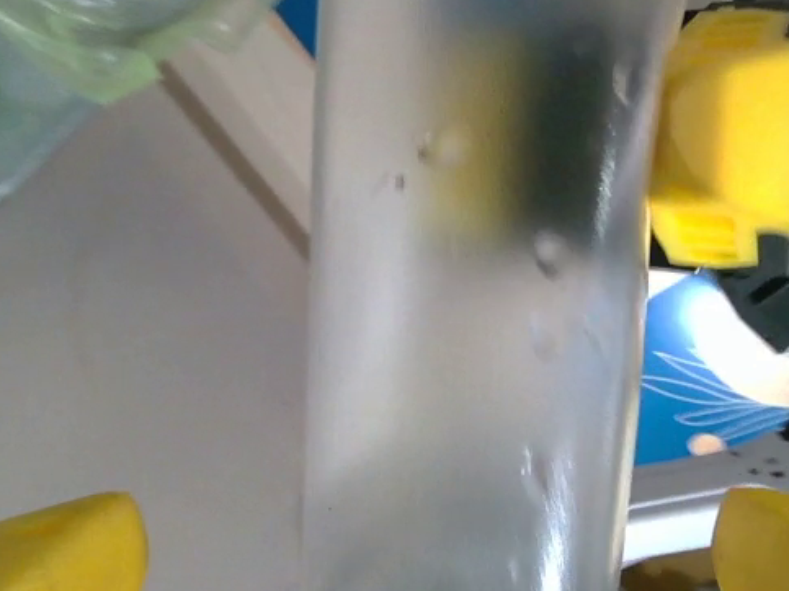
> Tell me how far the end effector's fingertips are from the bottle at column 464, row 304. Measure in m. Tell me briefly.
Estimated at 0.033 m.
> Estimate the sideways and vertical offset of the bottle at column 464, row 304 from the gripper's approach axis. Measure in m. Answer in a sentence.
Go 0.005 m right and 0.030 m up.
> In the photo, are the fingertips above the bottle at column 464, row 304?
No.
